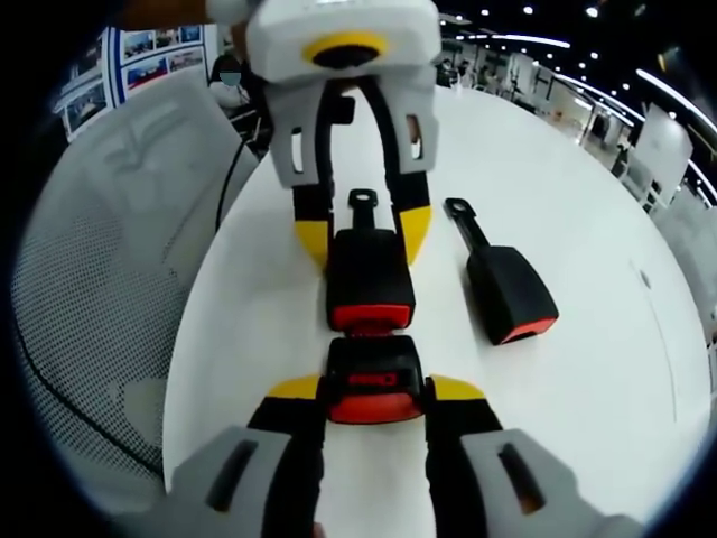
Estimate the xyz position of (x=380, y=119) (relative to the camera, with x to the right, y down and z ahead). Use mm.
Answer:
(8, -86, 111)

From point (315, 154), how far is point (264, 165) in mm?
212

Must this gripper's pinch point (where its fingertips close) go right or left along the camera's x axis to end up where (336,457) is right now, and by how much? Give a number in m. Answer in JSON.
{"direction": "left", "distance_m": 0.020}

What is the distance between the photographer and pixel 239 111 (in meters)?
1.068

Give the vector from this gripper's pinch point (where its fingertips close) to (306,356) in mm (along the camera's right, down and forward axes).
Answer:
(-40, -12, 10)

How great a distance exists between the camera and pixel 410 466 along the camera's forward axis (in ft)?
0.317

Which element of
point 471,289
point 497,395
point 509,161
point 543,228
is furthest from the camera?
point 509,161

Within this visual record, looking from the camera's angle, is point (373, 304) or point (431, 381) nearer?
point (431, 381)

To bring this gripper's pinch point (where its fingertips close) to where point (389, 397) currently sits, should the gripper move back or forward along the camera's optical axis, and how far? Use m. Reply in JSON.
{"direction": "back", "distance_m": 0.024}

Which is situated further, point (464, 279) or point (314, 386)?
point (464, 279)

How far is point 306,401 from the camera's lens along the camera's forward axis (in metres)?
0.080

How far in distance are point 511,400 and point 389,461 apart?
0.277ft

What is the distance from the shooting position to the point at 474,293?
0.159m

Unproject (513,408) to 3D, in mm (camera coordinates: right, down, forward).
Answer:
(94, 85, 112)

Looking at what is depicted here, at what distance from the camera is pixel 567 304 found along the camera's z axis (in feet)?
0.516

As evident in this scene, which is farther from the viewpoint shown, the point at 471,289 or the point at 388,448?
the point at 471,289

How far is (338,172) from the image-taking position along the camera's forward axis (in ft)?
0.852

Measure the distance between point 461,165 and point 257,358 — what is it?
327 mm

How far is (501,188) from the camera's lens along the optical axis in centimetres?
26.0

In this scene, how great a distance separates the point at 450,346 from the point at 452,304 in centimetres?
3.2

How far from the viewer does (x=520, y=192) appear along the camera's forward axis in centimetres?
26.1

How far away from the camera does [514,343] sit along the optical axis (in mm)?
139

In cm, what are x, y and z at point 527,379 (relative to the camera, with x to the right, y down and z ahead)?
(10.9, 7.1, 12.3)

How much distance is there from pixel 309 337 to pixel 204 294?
98 millimetres

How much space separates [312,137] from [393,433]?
167 mm

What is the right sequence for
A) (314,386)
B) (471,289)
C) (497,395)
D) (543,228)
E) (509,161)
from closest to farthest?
(314,386)
(497,395)
(471,289)
(543,228)
(509,161)

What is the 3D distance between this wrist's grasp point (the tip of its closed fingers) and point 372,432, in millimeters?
29
